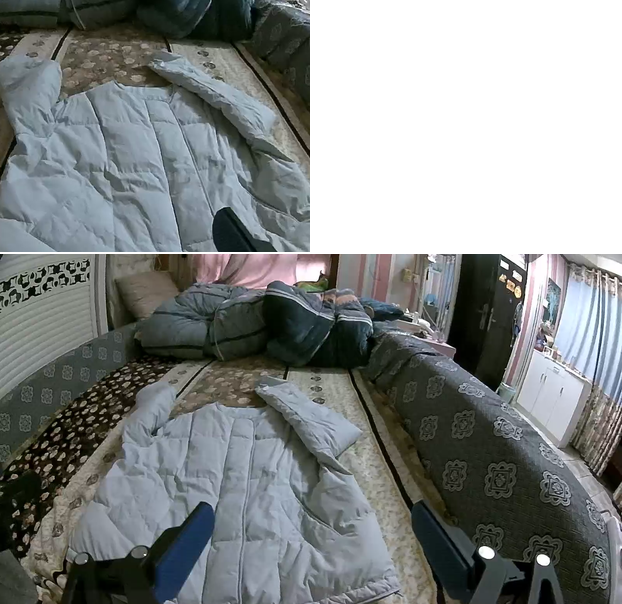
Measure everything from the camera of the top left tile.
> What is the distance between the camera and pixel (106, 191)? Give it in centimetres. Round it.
About 45 cm.
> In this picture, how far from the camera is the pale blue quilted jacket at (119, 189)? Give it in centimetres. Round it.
45 cm, roughly.
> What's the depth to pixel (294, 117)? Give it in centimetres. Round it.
Depth: 76 cm.
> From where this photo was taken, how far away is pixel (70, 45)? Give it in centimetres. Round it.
101 cm from the camera.
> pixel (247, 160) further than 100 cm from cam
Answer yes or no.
no
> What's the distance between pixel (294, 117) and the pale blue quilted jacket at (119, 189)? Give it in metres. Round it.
Straight line: 0.58 m.
